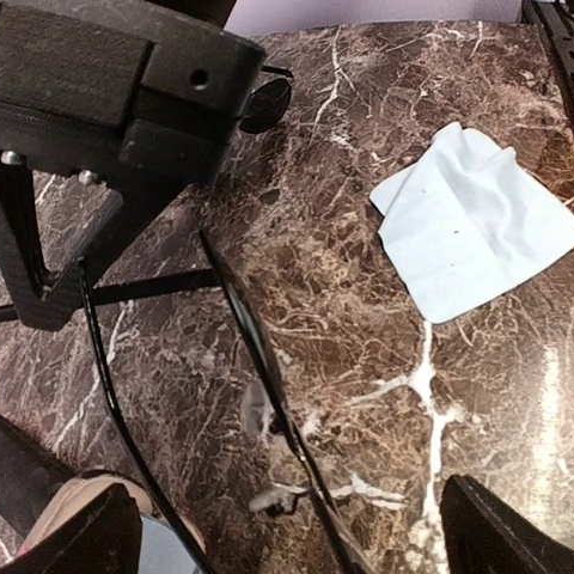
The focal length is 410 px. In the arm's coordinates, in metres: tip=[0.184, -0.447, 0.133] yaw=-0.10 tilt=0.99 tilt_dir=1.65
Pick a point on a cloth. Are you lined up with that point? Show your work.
Cloth: pixel (472, 226)
Where the gripper would land if lowered vertically: (356, 507)
Gap right in the picture ~ 0.093 m
Gap up in the picture ~ 0.159 m
Picture right, in the arm's axes = (cos(yaw), sin(yaw)) = (cos(-0.10), sin(-0.10)) = (0.995, -0.100)
Picture up, in the arm's axes = (-sin(yaw), cos(yaw)) = (0.100, 0.995)
Move = gap right * picture right + gap up * picture up = 0.093 * (0.995, -0.100) + 0.159 * (0.100, 0.995) = (0.108, 0.149) m
Goal = tip + move = (0.184, -0.447) + (0.108, 0.149) = (0.292, -0.298) m
Length of the move = sqrt(0.108**2 + 0.149**2) = 0.184 m
Lined up (within 0.02 m)? 0.184 >= 0.02, so no
